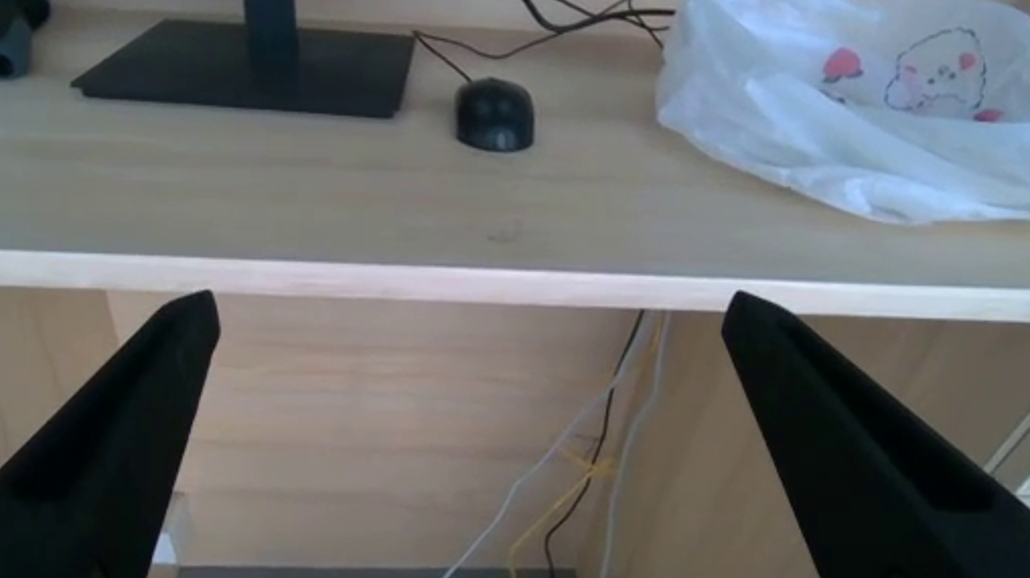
Of the black mouse at 493,102 and the white plastic shopping bag at 826,61, which has the smaller depth? Answer: The black mouse.
What is the distance between the black stand at 272,65 and the black mouse at 493,102, measured point to point? A rough figure will do. Say it as you would aloud. Answer: Nineteen centimetres.
Looking at the black mouse at 493,102, how wide is it? A rough figure will do. Say it as you would aloud. Answer: Five centimetres.
What's the distance from my viewpoint to the black stand at 272,65? A rough figure will do. Say it as you would aloud. Answer: Fifty-one centimetres.
